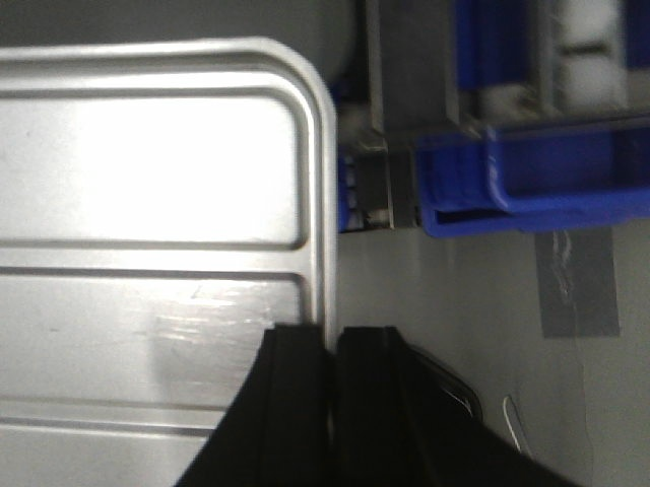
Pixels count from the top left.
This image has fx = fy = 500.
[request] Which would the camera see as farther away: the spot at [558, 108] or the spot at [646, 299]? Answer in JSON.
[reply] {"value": "spot at [646, 299]"}
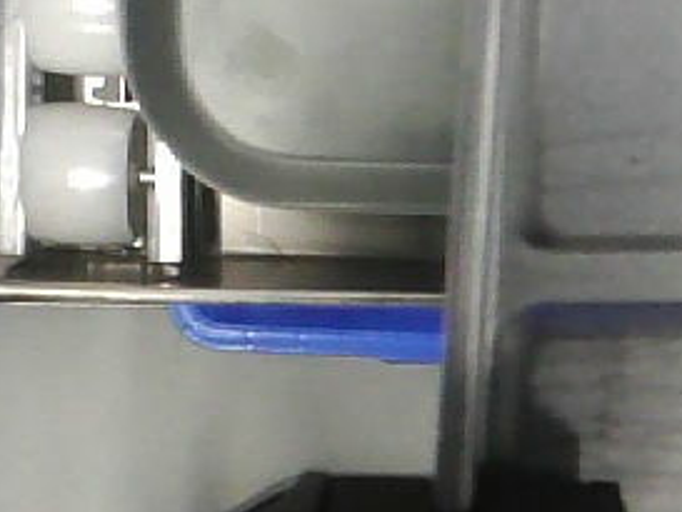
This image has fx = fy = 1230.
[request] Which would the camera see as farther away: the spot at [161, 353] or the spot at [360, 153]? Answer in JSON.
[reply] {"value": "spot at [161, 353]"}
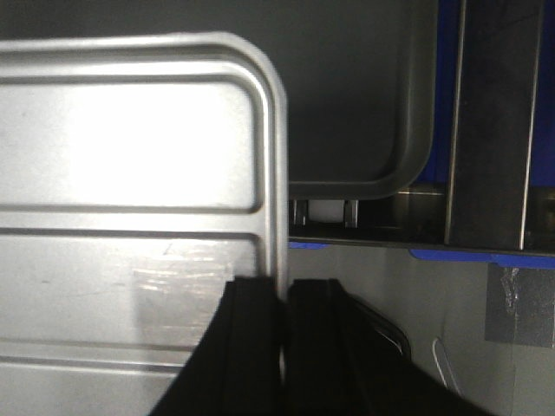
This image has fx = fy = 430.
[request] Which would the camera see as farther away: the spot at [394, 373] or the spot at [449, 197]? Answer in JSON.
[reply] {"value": "spot at [449, 197]"}
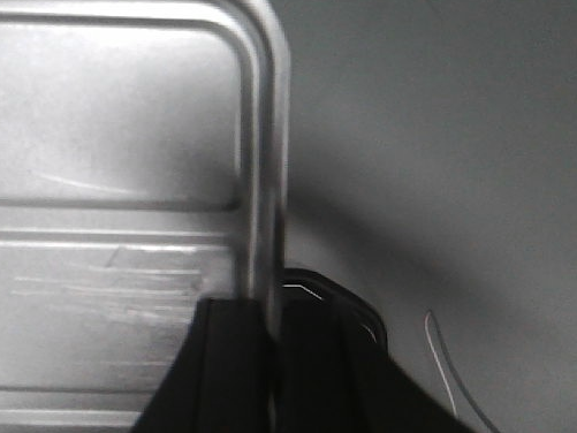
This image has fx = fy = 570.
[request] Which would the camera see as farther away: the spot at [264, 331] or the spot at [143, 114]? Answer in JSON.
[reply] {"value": "spot at [143, 114]"}
